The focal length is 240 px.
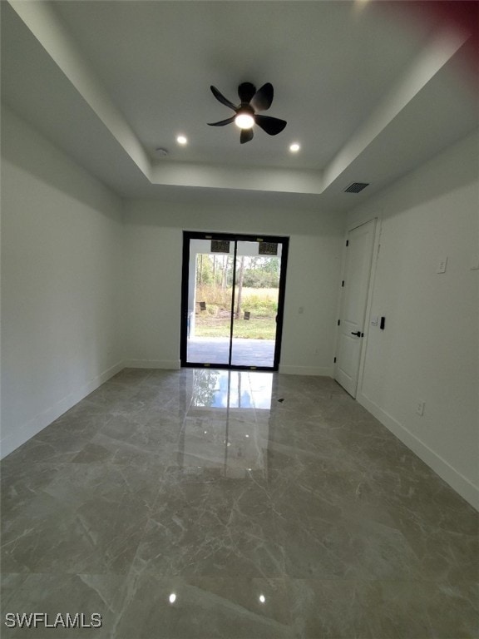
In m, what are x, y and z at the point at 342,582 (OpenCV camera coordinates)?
(0.51, 1.31, 1.20)

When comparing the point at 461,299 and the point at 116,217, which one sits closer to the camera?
the point at 461,299

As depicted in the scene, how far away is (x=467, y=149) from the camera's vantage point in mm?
1901

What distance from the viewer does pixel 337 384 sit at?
12.6ft

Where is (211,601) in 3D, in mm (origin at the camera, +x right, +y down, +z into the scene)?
(-129, 1299, 1103)

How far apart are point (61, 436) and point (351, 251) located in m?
4.29

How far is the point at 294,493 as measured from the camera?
1.71m

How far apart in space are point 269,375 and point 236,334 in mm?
958

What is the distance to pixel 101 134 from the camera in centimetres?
218

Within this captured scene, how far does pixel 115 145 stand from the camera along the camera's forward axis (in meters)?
2.34

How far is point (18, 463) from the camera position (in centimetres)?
186

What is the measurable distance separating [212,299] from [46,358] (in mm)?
2627

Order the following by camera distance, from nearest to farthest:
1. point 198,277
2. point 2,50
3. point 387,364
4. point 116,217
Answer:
1. point 2,50
2. point 387,364
3. point 116,217
4. point 198,277

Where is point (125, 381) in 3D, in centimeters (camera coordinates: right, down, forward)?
(-169, 92, 354)

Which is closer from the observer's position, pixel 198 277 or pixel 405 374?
pixel 405 374

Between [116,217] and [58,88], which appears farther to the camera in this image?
[116,217]

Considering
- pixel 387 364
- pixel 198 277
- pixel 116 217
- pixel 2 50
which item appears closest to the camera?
pixel 2 50

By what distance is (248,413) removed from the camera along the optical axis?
2805 mm

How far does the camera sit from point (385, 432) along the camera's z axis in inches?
100

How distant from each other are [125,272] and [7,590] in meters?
3.59

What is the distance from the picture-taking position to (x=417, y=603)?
1130 mm

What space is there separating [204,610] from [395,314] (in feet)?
9.19

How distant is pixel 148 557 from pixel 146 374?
281 centimetres
